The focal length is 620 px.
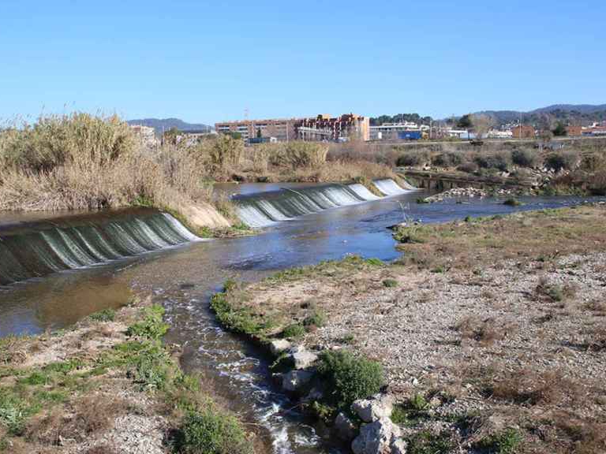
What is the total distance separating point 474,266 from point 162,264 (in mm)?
8423

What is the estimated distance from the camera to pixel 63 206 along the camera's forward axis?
22.6 metres

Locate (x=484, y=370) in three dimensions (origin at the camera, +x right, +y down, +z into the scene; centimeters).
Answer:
(247, 195, 847)

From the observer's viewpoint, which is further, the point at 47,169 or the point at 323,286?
the point at 47,169

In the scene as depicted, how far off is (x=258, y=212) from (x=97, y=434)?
20.8m

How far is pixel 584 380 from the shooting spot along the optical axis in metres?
8.05

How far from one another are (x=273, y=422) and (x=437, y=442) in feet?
7.03

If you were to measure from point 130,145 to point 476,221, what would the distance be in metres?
14.5

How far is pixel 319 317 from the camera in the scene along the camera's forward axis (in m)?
11.1

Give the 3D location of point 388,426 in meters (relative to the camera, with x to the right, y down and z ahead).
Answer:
(0.97, 2.25, 7.02)

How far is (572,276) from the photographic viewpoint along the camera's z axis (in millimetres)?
14190

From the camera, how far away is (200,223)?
23.3m

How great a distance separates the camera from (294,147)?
1860 inches

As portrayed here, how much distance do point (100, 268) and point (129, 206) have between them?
6318mm

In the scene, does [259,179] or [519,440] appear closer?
[519,440]

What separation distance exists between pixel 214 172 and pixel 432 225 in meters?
21.9

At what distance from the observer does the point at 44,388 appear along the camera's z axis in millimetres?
7821

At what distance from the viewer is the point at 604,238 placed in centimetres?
1991

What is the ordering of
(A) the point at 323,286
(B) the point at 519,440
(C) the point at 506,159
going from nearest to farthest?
1. (B) the point at 519,440
2. (A) the point at 323,286
3. (C) the point at 506,159

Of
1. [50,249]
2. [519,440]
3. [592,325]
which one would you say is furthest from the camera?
[50,249]

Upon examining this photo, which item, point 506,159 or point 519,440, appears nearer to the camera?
point 519,440

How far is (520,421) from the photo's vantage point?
699cm

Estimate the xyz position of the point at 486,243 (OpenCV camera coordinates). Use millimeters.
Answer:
(5835, 515, 19834)
